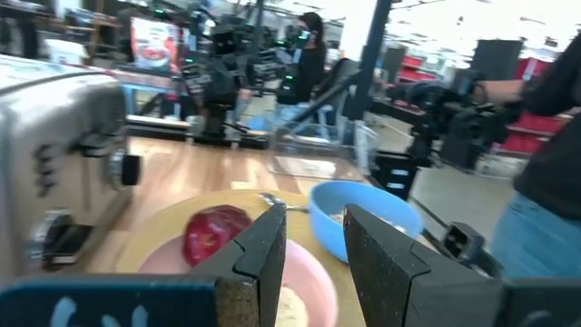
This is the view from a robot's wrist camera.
[INFO] the fruit located at (216, 231) distance from the surface at (311, 116) (m): 0.542
[INFO] nearest pick (the fruit located at (216, 231), the surface at (320, 122)): fruit located at (216, 231)
[INFO] depth diff the surface at (301, 222) - the surface at (98, 192) (m): 0.150
[INFO] closest to lens, the surface at (158, 217) or the surface at (311, 116): surface at (158, 217)
[INFO] depth of the surface at (189, 92) (m): 0.552
[INFO] the surface at (164, 309) depth from viewpoint (m): 0.036
